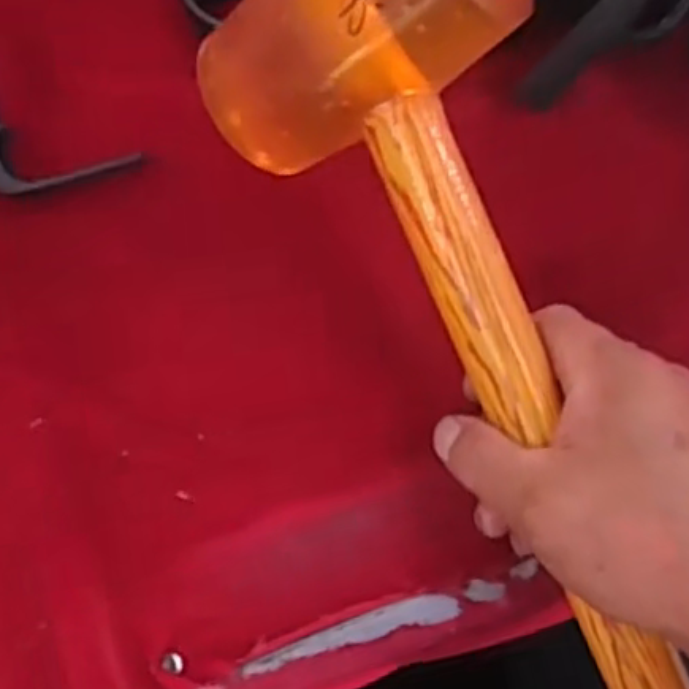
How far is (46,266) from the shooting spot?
0.45 meters

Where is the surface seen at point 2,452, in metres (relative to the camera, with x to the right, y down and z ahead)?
(-0.145, 0.046, 0.411)

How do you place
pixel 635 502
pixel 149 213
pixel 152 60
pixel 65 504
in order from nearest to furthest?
1. pixel 635 502
2. pixel 65 504
3. pixel 149 213
4. pixel 152 60

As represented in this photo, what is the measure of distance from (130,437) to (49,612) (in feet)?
0.26

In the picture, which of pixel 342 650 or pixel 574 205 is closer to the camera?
pixel 342 650

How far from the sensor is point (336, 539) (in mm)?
391

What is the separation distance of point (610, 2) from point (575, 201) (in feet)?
0.29

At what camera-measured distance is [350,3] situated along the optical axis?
0.34 m

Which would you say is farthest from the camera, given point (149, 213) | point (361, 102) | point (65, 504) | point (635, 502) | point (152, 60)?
point (152, 60)

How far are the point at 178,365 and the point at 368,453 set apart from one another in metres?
0.09

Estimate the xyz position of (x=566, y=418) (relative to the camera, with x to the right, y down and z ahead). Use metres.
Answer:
(0.080, 0.027, 0.351)

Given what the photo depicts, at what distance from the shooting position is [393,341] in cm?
40.6

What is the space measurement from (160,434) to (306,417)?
0.06 meters

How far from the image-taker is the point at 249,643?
0.38 meters

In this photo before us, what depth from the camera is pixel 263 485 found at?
0.41m

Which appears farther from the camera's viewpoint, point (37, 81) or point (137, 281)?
point (37, 81)

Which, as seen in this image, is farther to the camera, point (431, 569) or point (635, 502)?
point (431, 569)

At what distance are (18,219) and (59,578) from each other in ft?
0.56

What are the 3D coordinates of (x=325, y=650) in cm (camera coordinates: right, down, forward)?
(-0.8, 12.2, 38.0)

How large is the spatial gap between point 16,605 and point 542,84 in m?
0.34

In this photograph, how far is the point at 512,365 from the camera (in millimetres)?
362

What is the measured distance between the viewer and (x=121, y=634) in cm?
38.2

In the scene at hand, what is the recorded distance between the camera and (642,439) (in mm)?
333
